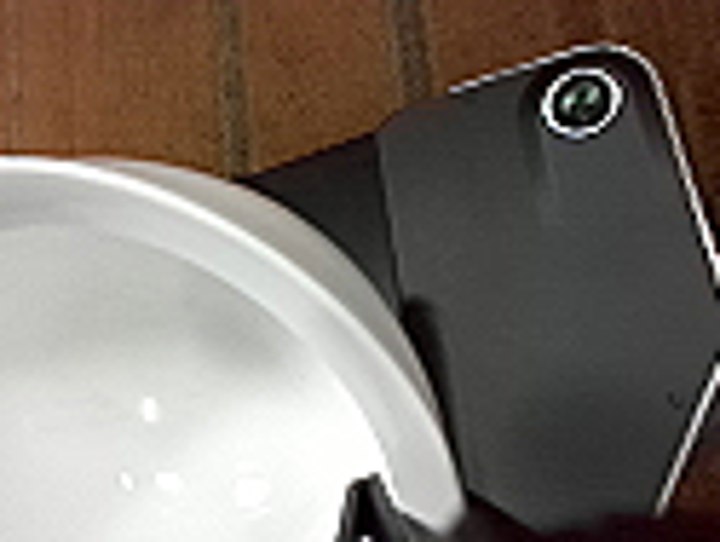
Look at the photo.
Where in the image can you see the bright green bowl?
Not in this picture.
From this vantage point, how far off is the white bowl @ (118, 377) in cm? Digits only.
16.1
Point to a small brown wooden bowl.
Can't see any small brown wooden bowl.
